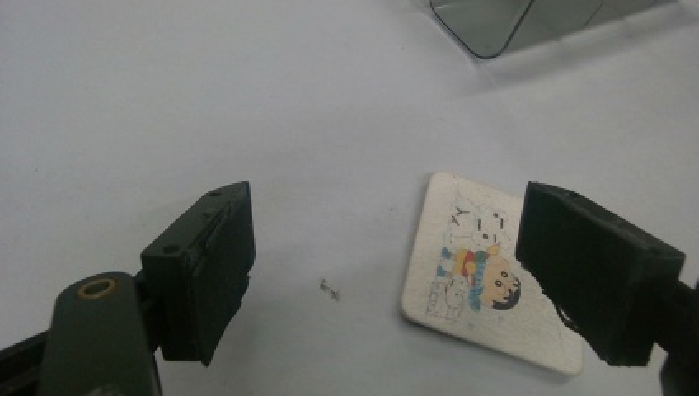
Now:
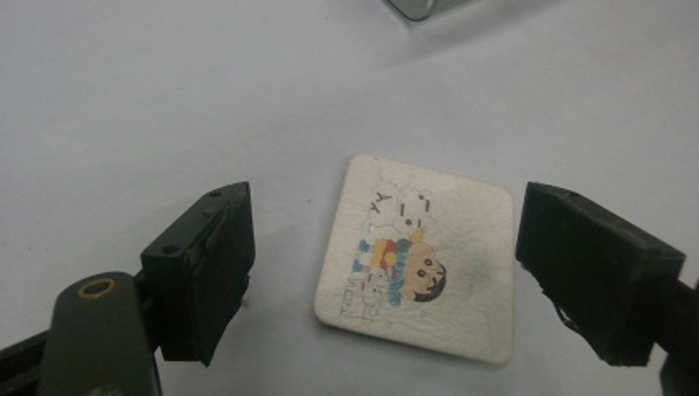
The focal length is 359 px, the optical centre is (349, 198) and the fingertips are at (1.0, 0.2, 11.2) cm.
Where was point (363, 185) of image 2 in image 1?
[444, 199]
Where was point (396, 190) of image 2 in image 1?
[473, 207]
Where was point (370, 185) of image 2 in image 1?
[449, 200]
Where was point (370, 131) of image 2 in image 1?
[444, 152]
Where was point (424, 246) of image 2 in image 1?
[500, 259]
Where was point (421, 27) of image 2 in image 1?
[487, 64]
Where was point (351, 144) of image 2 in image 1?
[429, 162]
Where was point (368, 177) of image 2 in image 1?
[448, 192]
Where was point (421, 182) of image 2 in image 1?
[495, 202]
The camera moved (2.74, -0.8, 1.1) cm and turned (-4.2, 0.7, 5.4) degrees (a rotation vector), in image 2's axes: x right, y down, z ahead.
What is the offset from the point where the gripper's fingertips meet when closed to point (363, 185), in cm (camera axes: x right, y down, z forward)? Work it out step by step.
In image 1: (444, 199)
Lens distortion: small
With the camera's turn undone = (444, 199) rotated by (4.2, -0.7, -5.4) degrees = (438, 164)
Shift in x = 438 − 363 = 75 px
Pixels from centre = 438 − 349 = 89 px
Depth = (focal length × move right − pixels from centre × move ahead) / shift = (359 × 2.74 − 89 × 1.1) / 75 = (983.66 − 97.9) / 75 = 885.76 / 75 = 11.8 cm
Right of the camera = (x − centre x) × depth / focal length = (363 − 349) × 11.8 / 359 = 0.5 cm
Down from the camera = (y − centre y) × depth / focal length = (185 − 198) × 11.8 / 359 = -0.4 cm
Offset = (right, down, depth) − fingertips = (0.5, -0.4, 11.8) − (1.0, 0.2, 11.2) = (-0.5, -0.6, 0.6) cm
Between the fingers? maybe
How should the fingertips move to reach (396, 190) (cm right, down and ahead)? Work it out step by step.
In image 1: (473, 207)
Lens distortion: small
With the camera's turn undone = (473, 207) rotated by (4.2, -0.7, -5.4) degrees = (467, 169)
Shift in x = 467 − 396 = 71 px
Pixels from centre = 467 − 349 = 118 px
Depth = (focal length × move right − pixels from centre × move ahead) / shift = (359 × 2.74 − 118 × 1.1) / 71 = (983.66 − 129.8) / 71 = 853.86 / 71 = 12.0 cm
Right of the camera = (x − centre x) × depth / focal length = (396 − 349) × 12.0 / 359 = 1.6 cm
Down from the camera = (y − centre y) × depth / focal length = (190 − 198) × 12.0 / 359 = -0.3 cm
Offset = (right, down, depth) − fingertips = (1.6, -0.3, 12.0) − (1.0, 0.2, 11.2) = (0.6, -0.5, 0.8) cm
Between the fingers? maybe
